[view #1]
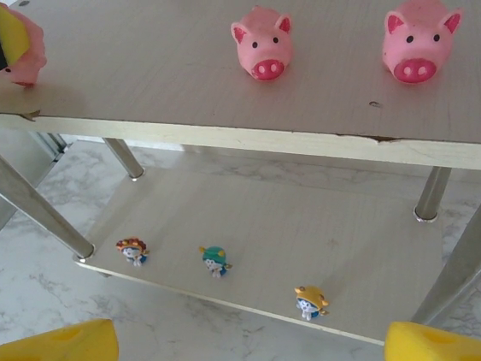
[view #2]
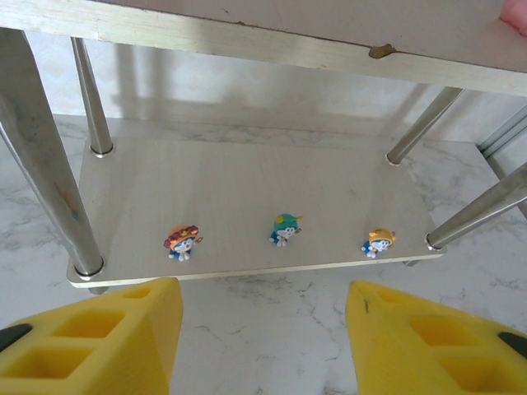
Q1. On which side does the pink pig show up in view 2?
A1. right

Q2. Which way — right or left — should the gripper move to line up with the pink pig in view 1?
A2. left

